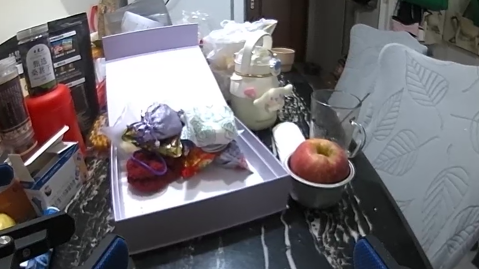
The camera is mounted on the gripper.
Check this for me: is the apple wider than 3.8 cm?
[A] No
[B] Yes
[B]
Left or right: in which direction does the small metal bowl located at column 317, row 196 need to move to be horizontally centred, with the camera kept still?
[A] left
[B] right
[A]
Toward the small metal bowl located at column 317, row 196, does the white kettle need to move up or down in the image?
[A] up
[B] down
[B]
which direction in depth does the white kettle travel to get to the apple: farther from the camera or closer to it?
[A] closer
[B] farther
[A]
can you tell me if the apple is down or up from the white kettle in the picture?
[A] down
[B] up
[A]
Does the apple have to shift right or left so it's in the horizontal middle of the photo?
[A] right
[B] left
[B]
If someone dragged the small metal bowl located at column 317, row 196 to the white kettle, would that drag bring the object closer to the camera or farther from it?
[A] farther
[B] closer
[A]
